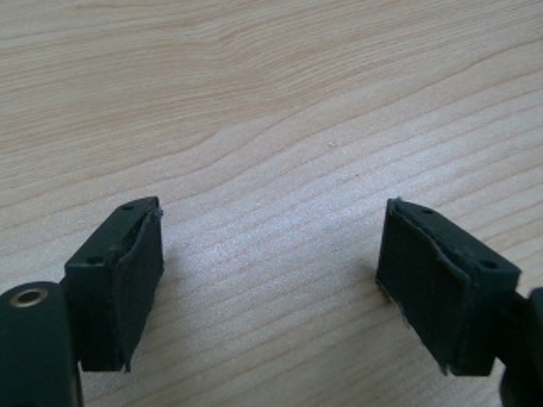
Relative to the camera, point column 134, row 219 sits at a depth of 3.1 in.
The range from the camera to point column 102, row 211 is 4.7 in.
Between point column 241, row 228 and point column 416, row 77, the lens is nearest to point column 241, row 228.
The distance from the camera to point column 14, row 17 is 6.2 in.
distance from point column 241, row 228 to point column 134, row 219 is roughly 1.9 in
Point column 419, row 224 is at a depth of 3.3 in.
